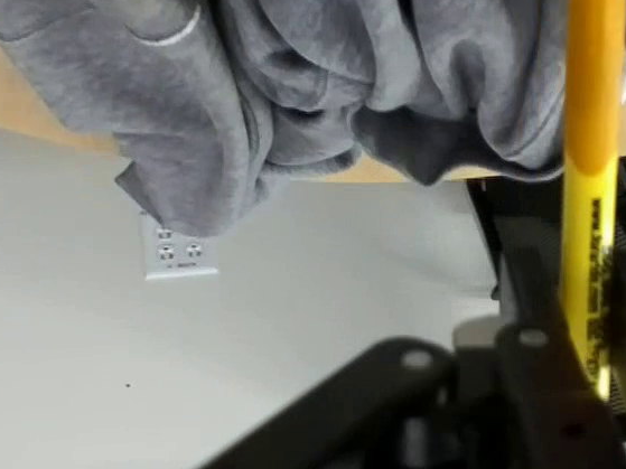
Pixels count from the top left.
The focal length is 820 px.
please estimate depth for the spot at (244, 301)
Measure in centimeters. It's about 141.1 centimeters away.
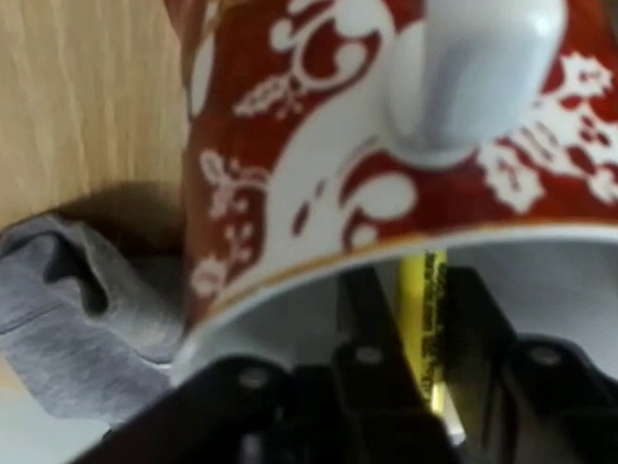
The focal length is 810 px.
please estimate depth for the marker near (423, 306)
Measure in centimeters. It's about 15.2 centimeters away.
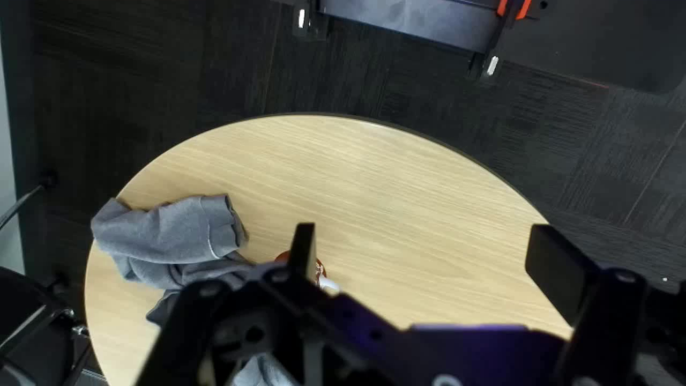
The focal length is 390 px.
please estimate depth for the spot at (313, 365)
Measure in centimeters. It's about 9.8 centimeters away.
